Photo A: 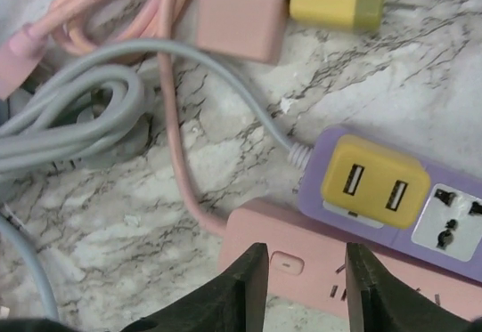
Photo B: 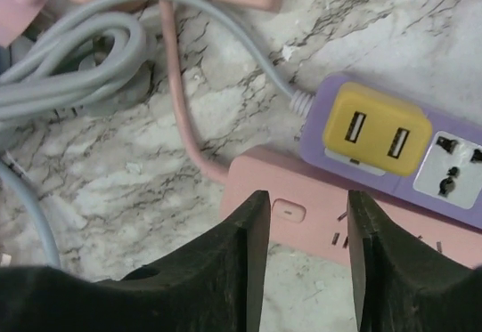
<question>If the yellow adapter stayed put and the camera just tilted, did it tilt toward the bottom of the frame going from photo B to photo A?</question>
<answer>no</answer>
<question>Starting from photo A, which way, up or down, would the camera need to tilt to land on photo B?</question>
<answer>down</answer>
